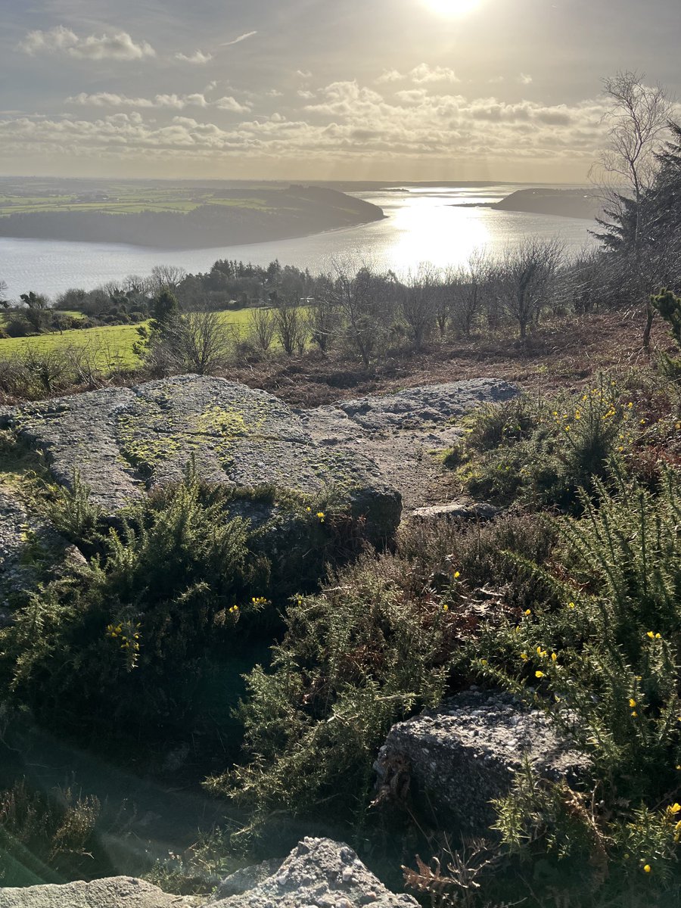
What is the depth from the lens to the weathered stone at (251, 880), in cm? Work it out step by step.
Edge pixels: (213, 896), (283, 859)
True size parallel to the image plane ≈ 37.8 cm
Apparent size = sqrt((283 - 213)^2 + (896 - 859)^2) = 79 px
Focal length ≈ 560 px
Distance from the camera = focal length * true size / apparent size = 560 * 37.8 / 79 = 267.9 cm
